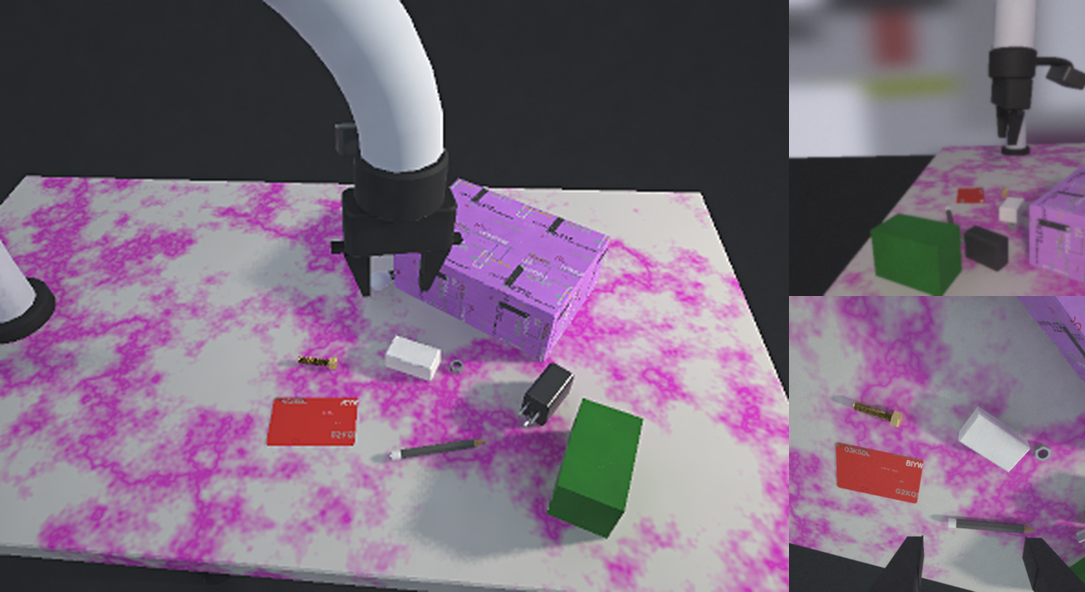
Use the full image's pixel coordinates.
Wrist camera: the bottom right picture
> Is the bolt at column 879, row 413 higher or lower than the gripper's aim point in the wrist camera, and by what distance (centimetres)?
2.8 up
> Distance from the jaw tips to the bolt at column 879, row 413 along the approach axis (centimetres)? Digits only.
11.9
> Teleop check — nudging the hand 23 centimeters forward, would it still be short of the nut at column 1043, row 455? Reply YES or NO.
NO.
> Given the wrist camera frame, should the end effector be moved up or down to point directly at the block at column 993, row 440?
up
